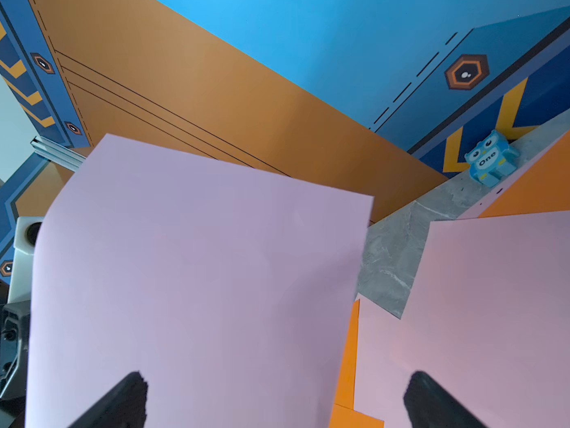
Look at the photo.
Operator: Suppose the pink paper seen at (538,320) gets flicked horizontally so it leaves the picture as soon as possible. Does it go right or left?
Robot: right
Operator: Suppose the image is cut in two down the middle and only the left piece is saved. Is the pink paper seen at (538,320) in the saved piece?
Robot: no
